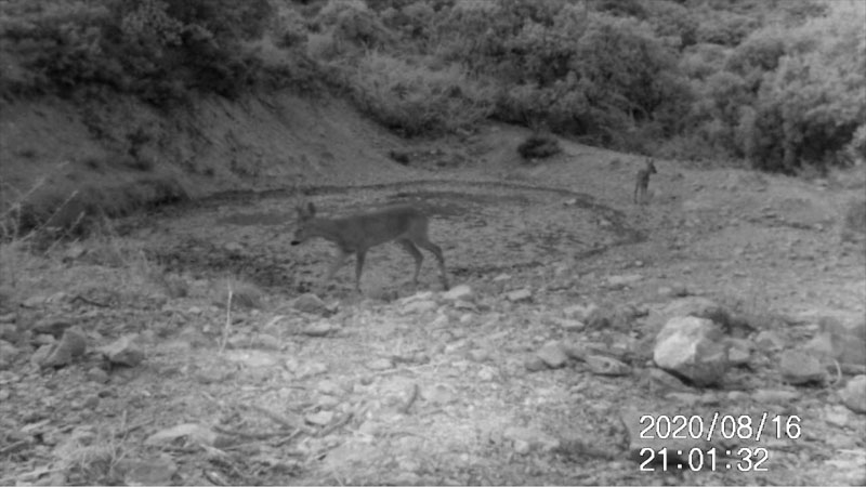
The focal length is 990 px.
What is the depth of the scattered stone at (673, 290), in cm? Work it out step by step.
Endpoints: (657, 293), (688, 289)
True size ≈ 32.5 cm
Apparent size = √((688 - 657)² + (293 - 289)²) = 31 px
Distance from the camera = focal length · true size / apparent size = 990 · 32.5 / 31 = 1037.9 cm
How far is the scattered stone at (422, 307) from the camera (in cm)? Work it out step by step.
Endpoints: (401, 310), (437, 305)
True size ≈ 34.1 cm
Apparent size = √((437 - 401)² + (310 - 305)²) = 36 px
Distance from the camera = focal length · true size / apparent size = 990 · 34.1 / 36 = 937.8 cm
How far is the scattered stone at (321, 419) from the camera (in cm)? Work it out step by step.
Endpoints: (304, 417), (333, 417)
True size ≈ 18.0 cm
Apparent size = 333 - 304 = 29 px
Distance from the camera = focal length · true size / apparent size = 990 · 18.0 / 29 = 614.5 cm
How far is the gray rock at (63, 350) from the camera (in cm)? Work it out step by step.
Endpoints: (77, 327), (44, 368)
True size ≈ 36.2 cm
Apparent size = √((77 - 44)² + (368 - 327)²) = 53 px
Distance from the camera = focal length · true size / apparent size = 990 · 36.2 / 53 = 676.2 cm
